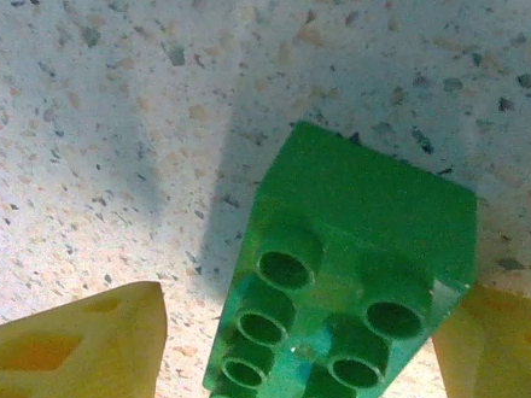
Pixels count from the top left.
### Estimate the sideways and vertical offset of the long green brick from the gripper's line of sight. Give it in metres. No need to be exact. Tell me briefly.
You'd go 0.01m right and 0.03m up.

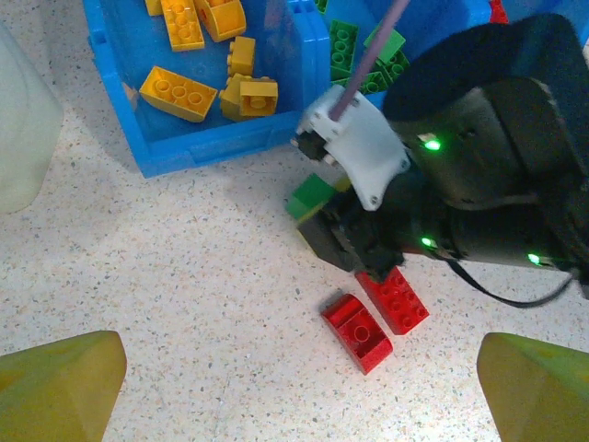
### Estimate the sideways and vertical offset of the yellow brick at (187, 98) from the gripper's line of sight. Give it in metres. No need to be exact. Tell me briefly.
You'd go 0.11m left and 0.02m up.

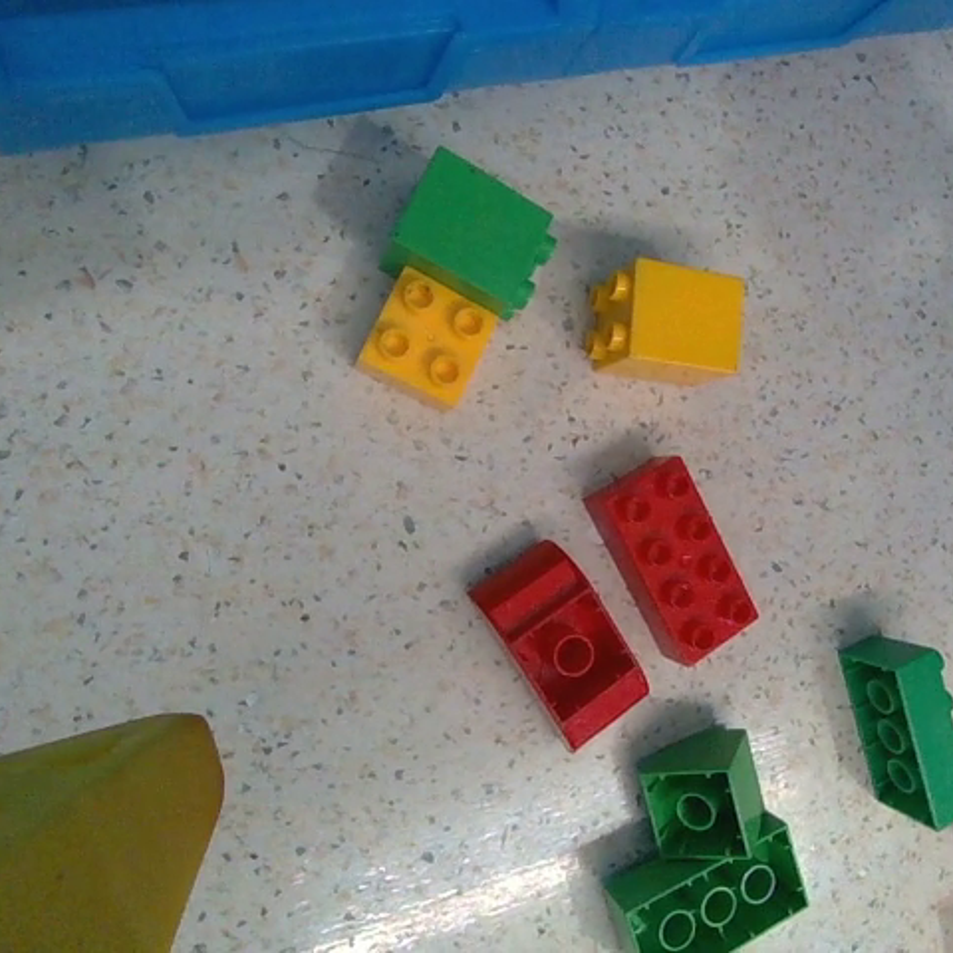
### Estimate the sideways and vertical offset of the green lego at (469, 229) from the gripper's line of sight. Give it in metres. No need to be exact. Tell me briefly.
You'd go 0.04m left and 0.04m up.

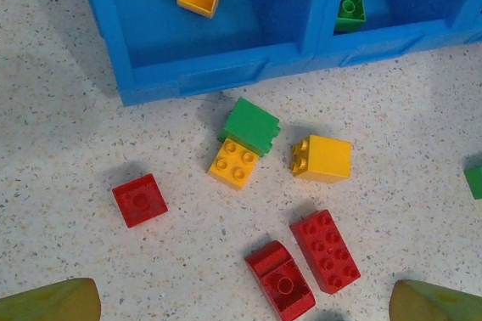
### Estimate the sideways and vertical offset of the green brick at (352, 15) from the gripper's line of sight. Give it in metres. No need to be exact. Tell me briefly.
You'd go 0.11m right and 0.07m up.

